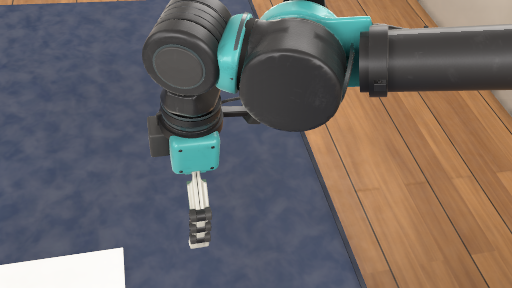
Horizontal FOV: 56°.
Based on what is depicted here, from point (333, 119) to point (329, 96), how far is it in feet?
6.032

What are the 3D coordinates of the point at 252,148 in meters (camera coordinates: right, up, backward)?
(-0.008, -0.010, -1.034)

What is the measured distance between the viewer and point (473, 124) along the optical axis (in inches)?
90.14

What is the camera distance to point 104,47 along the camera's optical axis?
1.218 metres

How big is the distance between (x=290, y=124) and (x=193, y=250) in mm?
488

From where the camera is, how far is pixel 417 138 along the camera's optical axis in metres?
2.187

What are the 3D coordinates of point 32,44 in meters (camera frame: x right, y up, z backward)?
(-0.559, 0.249, -1.199)

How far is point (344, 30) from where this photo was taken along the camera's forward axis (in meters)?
0.422

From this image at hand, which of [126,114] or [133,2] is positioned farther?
[133,2]

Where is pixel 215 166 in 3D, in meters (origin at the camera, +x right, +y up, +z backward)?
(-0.045, -0.025, -0.527)

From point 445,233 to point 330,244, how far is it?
113.5 centimetres

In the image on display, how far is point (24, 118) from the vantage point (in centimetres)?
102.9

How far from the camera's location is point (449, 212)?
1.918 metres

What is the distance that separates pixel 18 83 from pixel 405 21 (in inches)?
92.23

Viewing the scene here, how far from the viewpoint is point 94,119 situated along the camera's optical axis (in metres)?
1.047

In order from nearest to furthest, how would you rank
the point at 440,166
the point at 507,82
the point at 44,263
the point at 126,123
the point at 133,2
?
the point at 507,82 < the point at 44,263 < the point at 126,123 < the point at 133,2 < the point at 440,166

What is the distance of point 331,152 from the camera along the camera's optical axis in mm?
2076

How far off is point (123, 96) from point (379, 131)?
1.396 meters

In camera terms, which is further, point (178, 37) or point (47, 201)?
point (47, 201)

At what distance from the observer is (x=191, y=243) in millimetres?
564

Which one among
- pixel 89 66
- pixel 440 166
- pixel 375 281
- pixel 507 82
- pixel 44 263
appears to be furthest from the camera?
pixel 440 166

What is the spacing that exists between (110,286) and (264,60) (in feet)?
1.839
